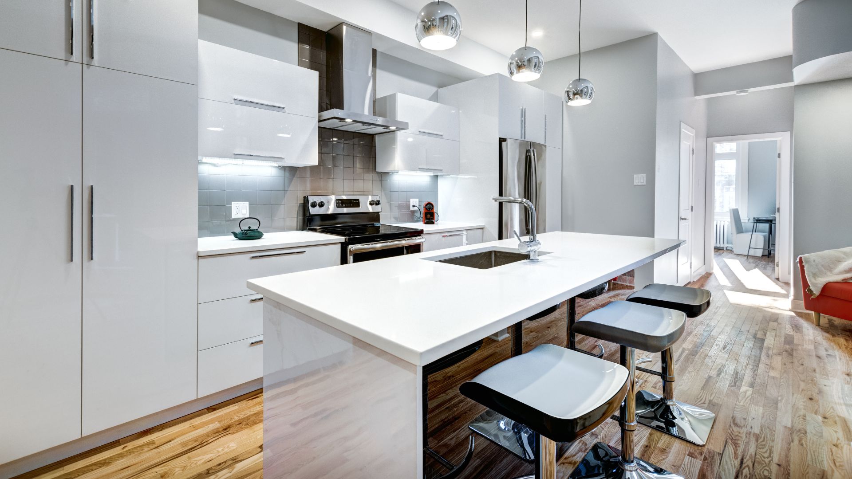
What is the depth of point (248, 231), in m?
2.626
